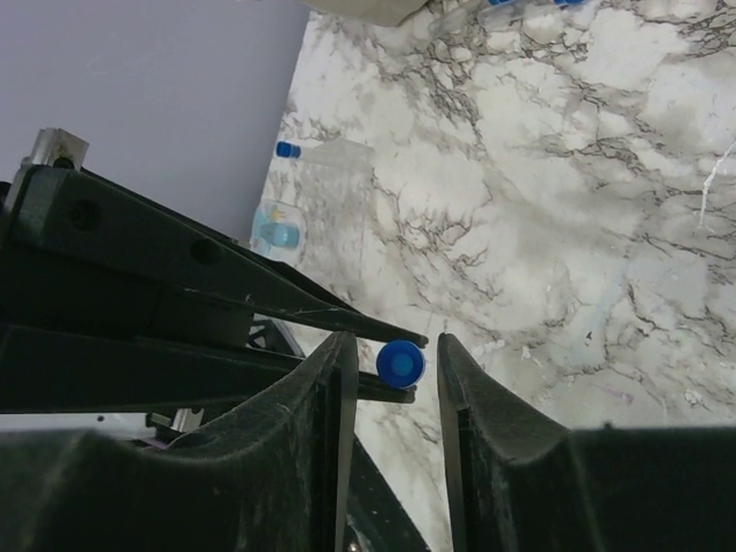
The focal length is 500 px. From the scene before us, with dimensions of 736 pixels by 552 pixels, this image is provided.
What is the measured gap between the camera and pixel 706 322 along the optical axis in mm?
220

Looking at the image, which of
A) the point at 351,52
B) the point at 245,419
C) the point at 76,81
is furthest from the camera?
the point at 76,81

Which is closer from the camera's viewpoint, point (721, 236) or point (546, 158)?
point (721, 236)

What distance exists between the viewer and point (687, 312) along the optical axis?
22.7cm

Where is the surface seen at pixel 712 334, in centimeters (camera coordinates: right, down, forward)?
(16.0, 2.7, 21.7)

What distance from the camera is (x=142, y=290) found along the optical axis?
6.21 inches

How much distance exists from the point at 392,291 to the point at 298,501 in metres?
0.359

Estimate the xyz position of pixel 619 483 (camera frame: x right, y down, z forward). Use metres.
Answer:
(0.016, 0.013, 0.030)

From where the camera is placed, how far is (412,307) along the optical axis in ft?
1.330

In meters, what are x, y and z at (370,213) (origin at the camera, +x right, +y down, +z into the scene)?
(0.004, -0.058, 0.466)

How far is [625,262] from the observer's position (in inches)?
10.07

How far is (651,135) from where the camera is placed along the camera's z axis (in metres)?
0.248

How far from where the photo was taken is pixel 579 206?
282 millimetres

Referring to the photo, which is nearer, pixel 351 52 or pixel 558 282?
pixel 558 282

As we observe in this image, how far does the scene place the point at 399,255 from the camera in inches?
16.72

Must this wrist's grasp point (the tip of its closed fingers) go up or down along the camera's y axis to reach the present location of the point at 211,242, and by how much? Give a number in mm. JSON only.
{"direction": "up", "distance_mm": 30}

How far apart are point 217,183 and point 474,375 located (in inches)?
26.46

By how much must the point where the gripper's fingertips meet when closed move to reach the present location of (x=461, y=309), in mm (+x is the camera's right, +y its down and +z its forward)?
(60, 5, 208)

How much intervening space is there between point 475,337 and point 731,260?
167 millimetres

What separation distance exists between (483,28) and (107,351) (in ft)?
1.107

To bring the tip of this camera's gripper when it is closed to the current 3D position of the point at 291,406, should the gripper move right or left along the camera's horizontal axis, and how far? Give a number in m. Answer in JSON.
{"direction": "left", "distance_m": 0.022}

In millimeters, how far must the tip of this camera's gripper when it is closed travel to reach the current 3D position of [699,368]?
166

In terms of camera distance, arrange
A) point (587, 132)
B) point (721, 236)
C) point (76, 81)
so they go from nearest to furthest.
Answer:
point (721, 236) → point (587, 132) → point (76, 81)

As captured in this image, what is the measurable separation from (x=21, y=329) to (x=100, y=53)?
57.3 cm

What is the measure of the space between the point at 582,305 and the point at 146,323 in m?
0.223

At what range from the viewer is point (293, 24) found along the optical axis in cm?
66.0

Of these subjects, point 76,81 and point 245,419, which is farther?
point 76,81
